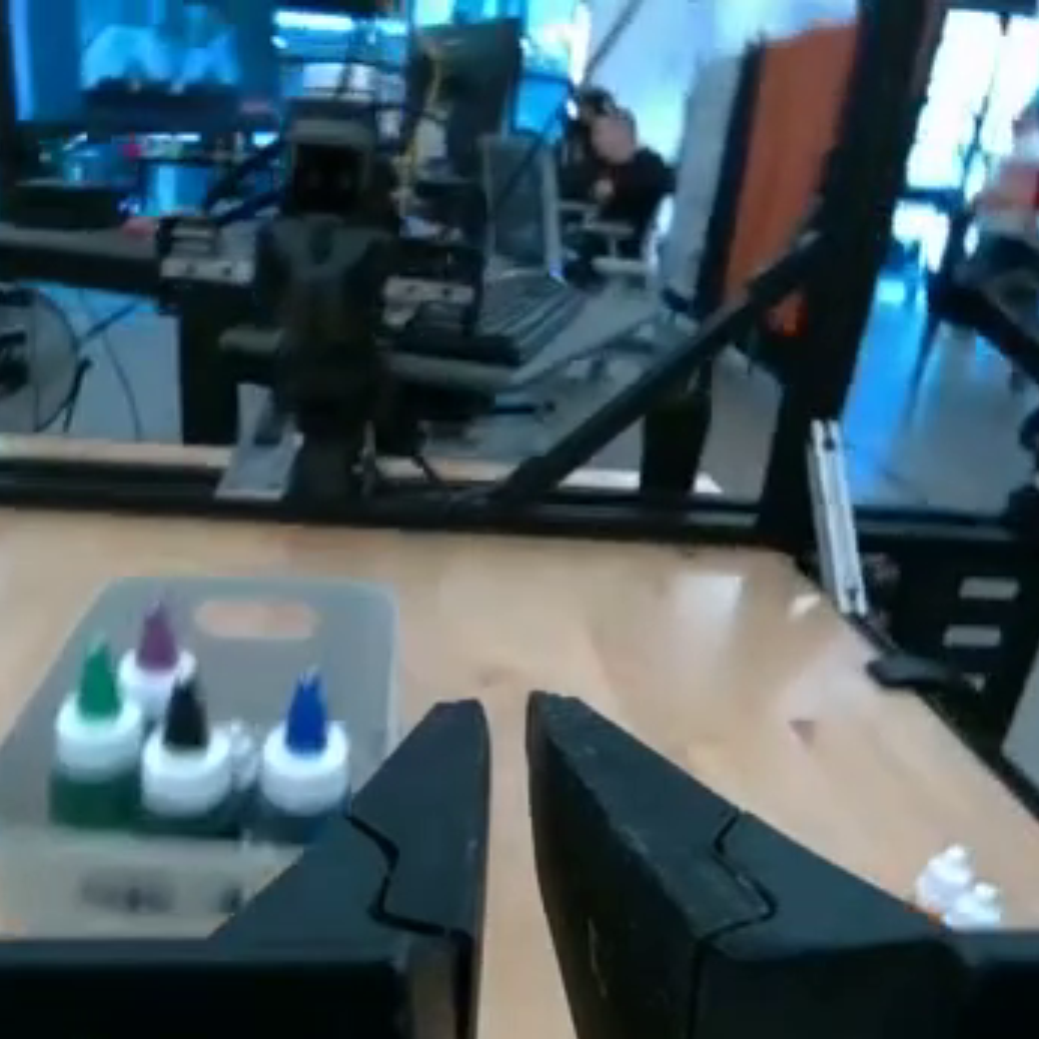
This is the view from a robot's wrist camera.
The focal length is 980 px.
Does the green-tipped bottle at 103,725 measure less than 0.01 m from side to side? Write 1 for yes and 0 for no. 0
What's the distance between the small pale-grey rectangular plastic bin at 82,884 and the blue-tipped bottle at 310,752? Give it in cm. 7.9 cm.
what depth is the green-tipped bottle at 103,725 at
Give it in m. 0.313 m.
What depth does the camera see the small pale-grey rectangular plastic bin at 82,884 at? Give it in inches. 11.5 in.
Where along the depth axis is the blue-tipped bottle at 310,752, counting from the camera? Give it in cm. 31.0 cm.
